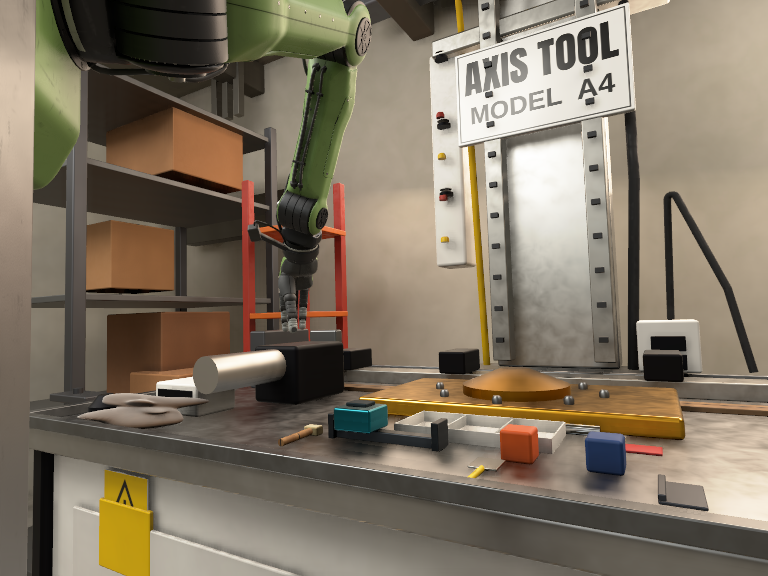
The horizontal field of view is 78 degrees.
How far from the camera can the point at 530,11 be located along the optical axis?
6.137 ft

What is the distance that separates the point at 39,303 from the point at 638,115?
10.210 ft

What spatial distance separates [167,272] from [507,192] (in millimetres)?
2092

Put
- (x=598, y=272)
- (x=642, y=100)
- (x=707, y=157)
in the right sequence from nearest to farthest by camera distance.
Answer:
(x=598, y=272)
(x=707, y=157)
(x=642, y=100)

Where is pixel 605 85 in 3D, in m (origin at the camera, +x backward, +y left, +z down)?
(-1.667, -0.775, -0.709)

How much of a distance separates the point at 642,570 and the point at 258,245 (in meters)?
3.599

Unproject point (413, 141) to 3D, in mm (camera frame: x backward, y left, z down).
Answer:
(-3169, -196, -975)

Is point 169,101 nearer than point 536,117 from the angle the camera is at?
No

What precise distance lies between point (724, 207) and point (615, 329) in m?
1.189

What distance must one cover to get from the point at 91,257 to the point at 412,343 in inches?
77.31

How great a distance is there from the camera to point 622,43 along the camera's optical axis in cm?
164.5

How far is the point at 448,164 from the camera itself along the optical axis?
2.062m

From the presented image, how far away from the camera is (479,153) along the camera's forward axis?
2.937 metres

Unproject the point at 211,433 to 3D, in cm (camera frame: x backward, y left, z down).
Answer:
(-111.2, 40.3, 34.0)

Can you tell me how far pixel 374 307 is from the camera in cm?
326.9

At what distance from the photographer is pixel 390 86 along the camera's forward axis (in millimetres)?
3274

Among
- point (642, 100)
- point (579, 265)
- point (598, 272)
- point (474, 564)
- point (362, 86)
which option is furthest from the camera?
point (362, 86)

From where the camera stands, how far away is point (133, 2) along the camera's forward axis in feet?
1.311

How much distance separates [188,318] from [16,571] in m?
2.442

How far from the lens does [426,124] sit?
3126 millimetres

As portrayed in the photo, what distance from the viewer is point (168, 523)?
41.43 inches
